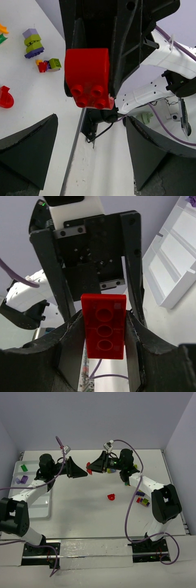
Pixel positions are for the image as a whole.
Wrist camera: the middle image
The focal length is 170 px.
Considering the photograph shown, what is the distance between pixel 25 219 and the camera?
64.3 centimetres

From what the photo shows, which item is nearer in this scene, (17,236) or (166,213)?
(166,213)

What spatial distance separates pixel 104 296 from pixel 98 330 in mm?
33

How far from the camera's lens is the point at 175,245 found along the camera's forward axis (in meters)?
0.551

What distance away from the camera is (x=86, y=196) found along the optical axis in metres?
0.176

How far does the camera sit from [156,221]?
25.22 inches

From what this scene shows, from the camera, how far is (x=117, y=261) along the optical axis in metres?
0.213

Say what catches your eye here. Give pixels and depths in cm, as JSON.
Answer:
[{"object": "red lego brick", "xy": [103, 324], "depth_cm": 13.3}]

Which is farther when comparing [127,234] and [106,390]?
[106,390]

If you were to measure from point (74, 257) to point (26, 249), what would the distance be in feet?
1.935

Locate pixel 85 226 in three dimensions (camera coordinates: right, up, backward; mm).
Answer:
(-13, 72, -186)

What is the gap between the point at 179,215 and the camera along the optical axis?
577 mm

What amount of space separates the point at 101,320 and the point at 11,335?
9.319ft

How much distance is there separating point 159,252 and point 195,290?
0.867 ft

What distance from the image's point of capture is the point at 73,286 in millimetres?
221

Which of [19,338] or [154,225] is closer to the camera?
[154,225]

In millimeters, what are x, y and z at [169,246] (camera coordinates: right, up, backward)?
(251, 165, -583)

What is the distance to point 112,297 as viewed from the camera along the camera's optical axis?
119mm
